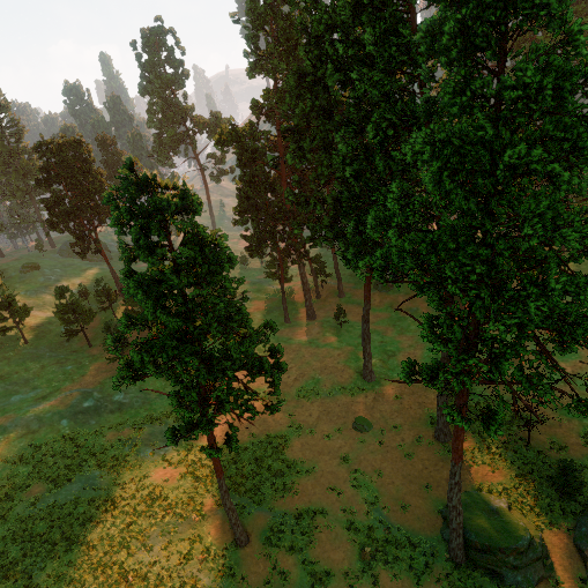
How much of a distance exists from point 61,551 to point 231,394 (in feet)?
57.8

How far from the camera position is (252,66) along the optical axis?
4294cm

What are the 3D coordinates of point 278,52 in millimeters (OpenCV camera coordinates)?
(-1743, -26900, 41110)

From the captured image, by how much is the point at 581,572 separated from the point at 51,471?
120 feet

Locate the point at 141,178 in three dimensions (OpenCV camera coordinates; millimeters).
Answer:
(-5764, -4350, 13724)

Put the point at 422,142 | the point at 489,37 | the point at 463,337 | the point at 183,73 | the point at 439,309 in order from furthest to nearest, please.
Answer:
the point at 183,73
the point at 439,309
the point at 463,337
the point at 422,142
the point at 489,37

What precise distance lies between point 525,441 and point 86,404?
128 ft

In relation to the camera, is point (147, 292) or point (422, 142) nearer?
point (422, 142)

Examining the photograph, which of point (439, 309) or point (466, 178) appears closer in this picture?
point (466, 178)

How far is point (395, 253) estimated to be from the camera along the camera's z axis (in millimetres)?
15519

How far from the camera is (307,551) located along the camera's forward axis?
24.2 m

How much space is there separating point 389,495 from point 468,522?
5702mm

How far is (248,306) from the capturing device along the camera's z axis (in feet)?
188

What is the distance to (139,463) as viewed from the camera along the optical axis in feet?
100.0

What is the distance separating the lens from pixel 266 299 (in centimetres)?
5922

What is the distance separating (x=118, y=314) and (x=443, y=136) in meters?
50.1

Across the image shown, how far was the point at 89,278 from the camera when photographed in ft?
208

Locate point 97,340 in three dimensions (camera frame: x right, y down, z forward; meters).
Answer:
(-25.93, 6.09, 47.83)

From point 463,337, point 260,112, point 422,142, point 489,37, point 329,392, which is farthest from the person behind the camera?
point 260,112

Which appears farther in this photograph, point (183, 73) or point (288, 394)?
point (183, 73)

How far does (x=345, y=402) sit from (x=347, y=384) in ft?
8.41

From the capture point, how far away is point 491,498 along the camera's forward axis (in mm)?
26357

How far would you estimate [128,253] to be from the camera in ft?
48.6
